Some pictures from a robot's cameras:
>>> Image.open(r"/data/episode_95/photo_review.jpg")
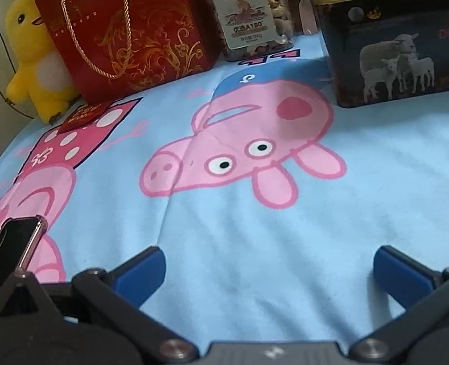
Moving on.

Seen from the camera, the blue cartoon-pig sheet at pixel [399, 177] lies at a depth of 17.1 centimeters.
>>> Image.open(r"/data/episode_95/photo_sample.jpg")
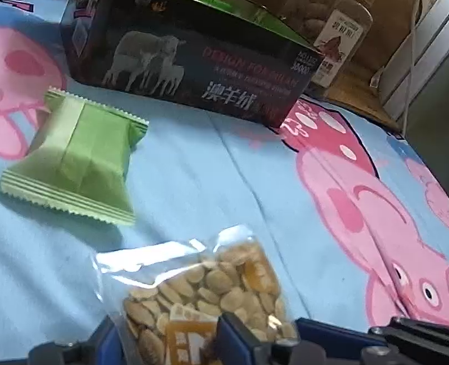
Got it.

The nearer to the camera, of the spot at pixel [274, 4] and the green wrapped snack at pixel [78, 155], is the green wrapped snack at pixel [78, 155].
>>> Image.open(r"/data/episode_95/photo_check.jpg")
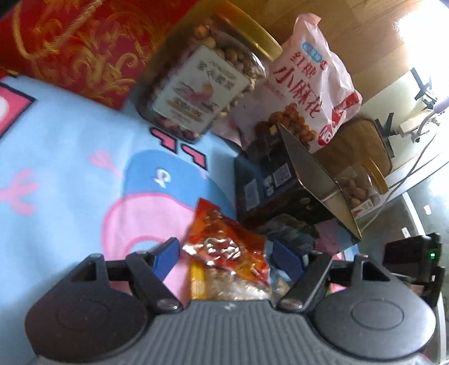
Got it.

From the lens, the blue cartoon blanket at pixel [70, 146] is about 12.6 centimeters away.
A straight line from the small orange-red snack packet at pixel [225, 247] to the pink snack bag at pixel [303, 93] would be 23.5 centimeters long.
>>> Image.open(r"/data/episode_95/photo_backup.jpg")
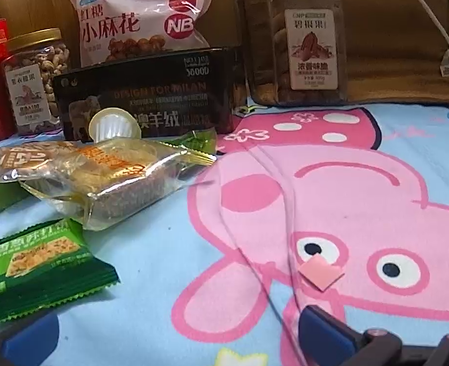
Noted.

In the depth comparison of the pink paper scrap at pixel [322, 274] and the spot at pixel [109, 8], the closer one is the pink paper scrap at pixel [322, 274].
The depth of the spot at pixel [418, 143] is 30.7 centimeters.
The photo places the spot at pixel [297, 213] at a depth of 22.0 centimeters.
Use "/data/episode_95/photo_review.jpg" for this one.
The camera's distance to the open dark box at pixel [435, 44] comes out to 18.7 centimeters.
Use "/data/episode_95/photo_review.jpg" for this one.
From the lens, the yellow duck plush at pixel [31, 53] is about 42.6 centimeters away.
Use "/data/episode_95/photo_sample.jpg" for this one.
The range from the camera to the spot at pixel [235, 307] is 16.5 centimeters.
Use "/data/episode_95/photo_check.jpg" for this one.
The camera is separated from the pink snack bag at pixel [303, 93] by 26.1 centimeters.
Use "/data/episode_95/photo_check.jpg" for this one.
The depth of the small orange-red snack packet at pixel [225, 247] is 17.5 centimeters.
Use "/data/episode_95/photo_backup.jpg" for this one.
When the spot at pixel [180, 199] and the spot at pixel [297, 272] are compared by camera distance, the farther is the spot at pixel [180, 199].
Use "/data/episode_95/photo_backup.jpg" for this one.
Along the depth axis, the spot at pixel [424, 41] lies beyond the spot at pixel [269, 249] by 34.2 centimeters.
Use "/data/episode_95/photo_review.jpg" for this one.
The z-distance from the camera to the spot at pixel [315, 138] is 22.5 centimeters.
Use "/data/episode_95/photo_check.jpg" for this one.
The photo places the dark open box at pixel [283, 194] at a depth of 19.5 centimeters.
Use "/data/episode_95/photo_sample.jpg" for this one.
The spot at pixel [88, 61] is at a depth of 26.9 centimeters.
